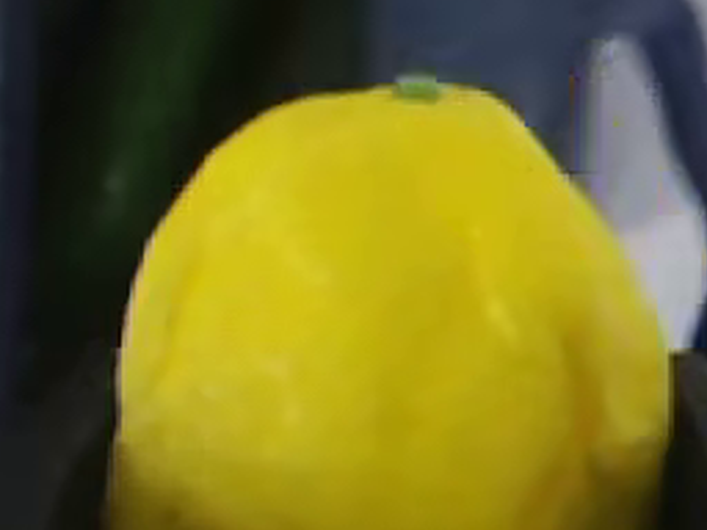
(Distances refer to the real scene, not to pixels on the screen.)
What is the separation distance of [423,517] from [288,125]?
0.107 ft

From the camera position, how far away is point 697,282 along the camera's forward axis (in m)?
0.391

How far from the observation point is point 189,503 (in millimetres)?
99

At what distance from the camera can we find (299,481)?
0.095 m

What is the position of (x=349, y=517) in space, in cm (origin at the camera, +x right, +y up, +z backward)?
(0.0, -1.7, -9.5)

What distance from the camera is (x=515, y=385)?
0.314ft

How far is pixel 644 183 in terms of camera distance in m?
0.398

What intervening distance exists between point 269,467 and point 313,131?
0.026m

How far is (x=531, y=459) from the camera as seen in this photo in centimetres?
9.6

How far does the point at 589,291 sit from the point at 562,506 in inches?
0.62

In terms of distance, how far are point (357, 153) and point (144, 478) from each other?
2.9 cm

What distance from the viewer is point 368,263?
9.7 cm

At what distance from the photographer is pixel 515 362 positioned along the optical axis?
9.6 centimetres

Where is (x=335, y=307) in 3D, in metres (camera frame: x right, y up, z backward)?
(-0.001, -0.003, -0.096)

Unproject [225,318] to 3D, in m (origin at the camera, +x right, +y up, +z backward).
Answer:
(-0.009, -0.004, -0.099)

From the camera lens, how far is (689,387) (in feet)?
0.356
